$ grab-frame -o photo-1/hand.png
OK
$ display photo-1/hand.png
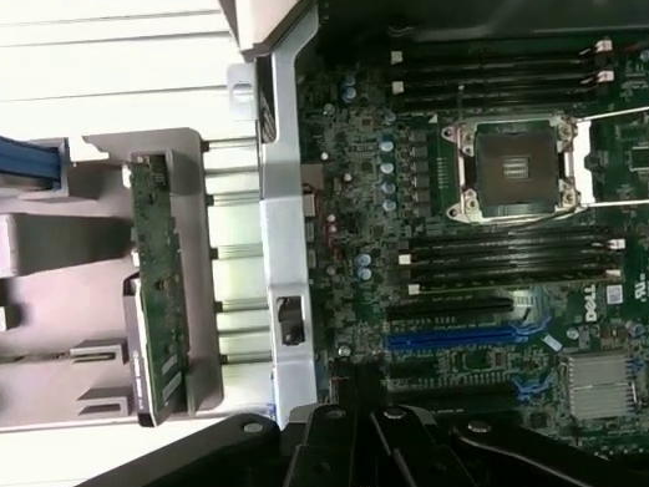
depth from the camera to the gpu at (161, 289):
304 millimetres.
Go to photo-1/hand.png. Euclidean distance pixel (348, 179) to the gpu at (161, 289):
140 millimetres.
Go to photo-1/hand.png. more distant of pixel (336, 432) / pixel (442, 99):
Pixel (442, 99).
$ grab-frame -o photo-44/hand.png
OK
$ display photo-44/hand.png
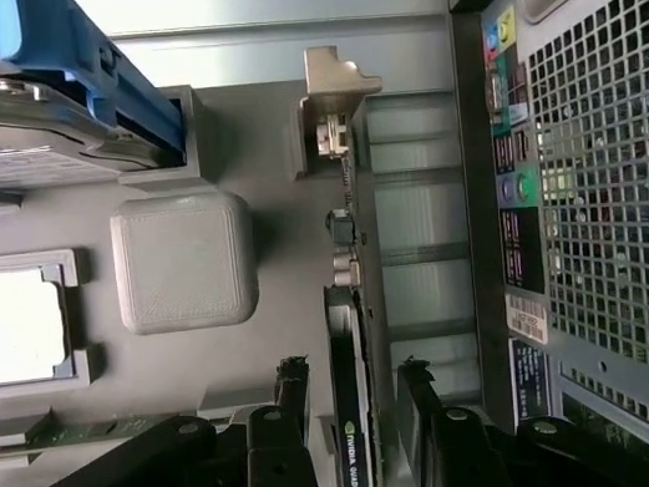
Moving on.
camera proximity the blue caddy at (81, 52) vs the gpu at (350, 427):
The blue caddy.
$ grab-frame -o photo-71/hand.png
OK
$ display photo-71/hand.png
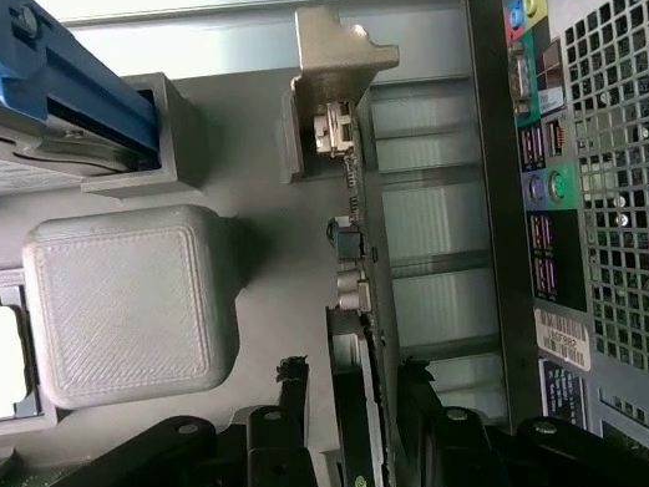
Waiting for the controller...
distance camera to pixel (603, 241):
160 millimetres.
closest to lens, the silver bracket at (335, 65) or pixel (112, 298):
Pixel (112, 298).
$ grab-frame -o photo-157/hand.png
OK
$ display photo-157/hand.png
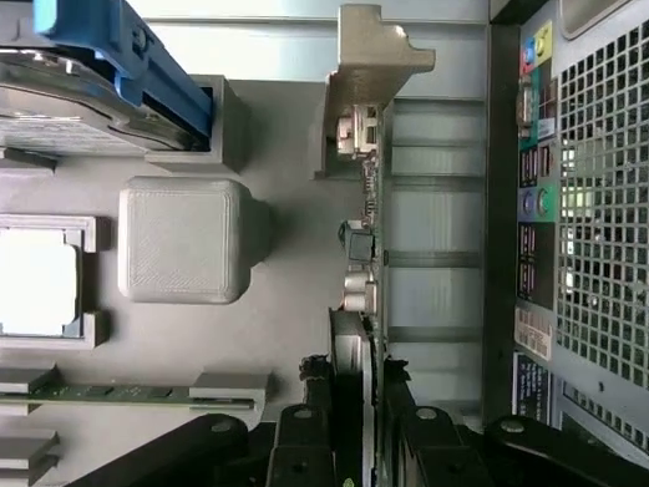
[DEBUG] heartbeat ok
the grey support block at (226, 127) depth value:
212 millimetres.
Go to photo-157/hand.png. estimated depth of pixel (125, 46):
110 millimetres.
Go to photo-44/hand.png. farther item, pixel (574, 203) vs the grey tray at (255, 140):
The grey tray at (255, 140).
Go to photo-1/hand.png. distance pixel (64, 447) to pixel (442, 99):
377 millimetres.
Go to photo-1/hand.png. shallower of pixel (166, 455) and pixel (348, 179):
Pixel (166, 455).
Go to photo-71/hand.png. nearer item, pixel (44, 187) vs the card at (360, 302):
The card at (360, 302).
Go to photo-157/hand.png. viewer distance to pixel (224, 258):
109 millimetres.
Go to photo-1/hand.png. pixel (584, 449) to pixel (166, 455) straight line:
359 millimetres.
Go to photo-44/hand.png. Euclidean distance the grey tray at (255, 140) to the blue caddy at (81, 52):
147 millimetres.
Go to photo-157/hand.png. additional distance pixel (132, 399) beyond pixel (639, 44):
90 millimetres.
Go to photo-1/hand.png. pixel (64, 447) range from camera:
367 millimetres.
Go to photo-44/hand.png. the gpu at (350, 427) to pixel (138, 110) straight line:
127 millimetres.
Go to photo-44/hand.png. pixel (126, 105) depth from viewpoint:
133 millimetres.
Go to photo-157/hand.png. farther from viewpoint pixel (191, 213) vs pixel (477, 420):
Pixel (477, 420).
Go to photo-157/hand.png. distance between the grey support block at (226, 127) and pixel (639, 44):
154 millimetres.
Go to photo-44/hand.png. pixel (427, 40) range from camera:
248 millimetres.
